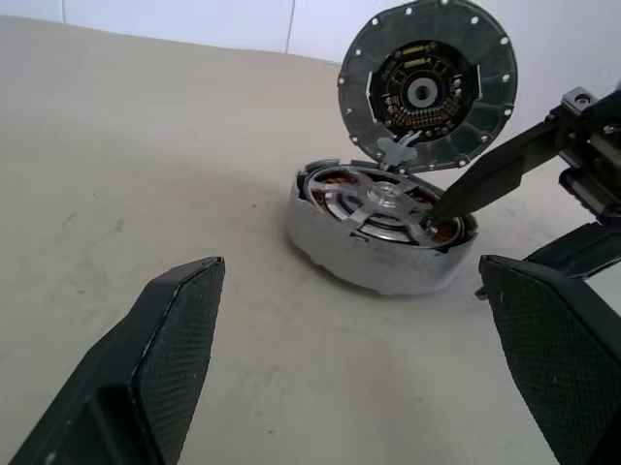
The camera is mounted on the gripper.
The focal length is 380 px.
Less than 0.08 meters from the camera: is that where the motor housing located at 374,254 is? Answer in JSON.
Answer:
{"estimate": false}
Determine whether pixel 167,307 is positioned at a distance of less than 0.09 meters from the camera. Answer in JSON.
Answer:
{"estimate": true}
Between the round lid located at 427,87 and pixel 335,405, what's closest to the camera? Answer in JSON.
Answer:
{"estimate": "pixel 335,405"}
